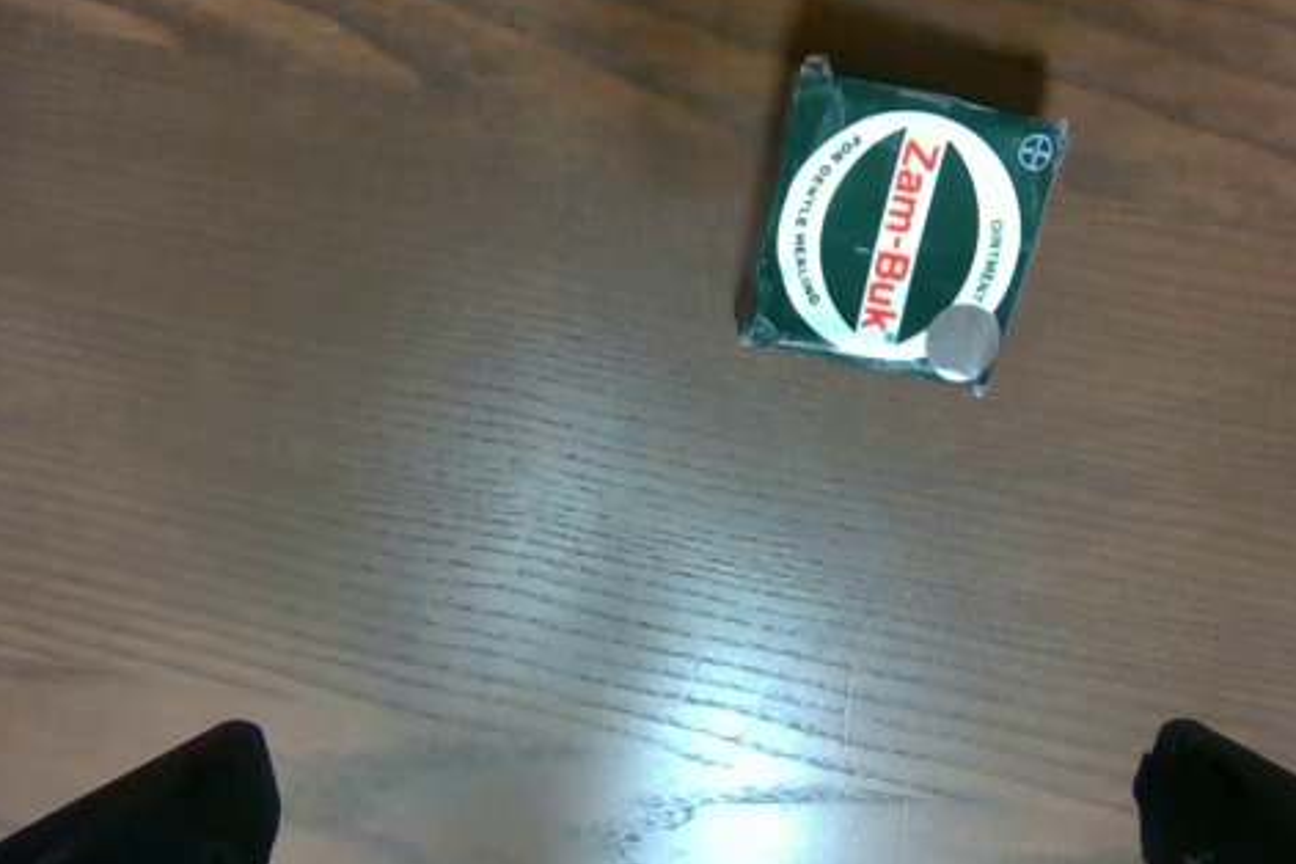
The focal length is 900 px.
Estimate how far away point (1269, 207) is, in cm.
22.3
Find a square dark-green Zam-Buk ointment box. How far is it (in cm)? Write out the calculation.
Location: (914, 180)
Edge pixels: (864, 365), (936, 93)
Size in the image = sqrt((936 - 864)**2 + (365 - 93)**2) = 281 px
True size ~ 6.1 cm
Distance = focal length * true size / size in the image = 900 * 6.1 / 281 = 19.5 cm
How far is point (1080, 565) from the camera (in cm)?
25.1
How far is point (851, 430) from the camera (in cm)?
24.2
